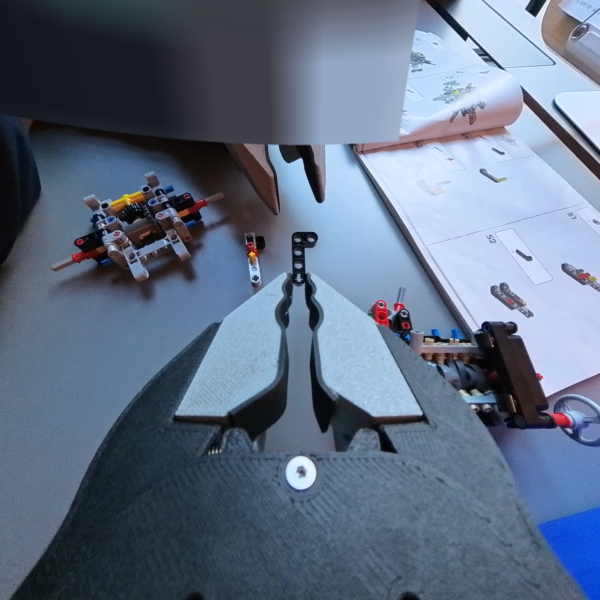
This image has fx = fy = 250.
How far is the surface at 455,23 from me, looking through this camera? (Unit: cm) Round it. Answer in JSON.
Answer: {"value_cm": 43}
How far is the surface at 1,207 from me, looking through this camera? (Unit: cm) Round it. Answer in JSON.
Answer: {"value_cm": 19}
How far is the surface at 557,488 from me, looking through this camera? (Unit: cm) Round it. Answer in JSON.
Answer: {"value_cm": 15}
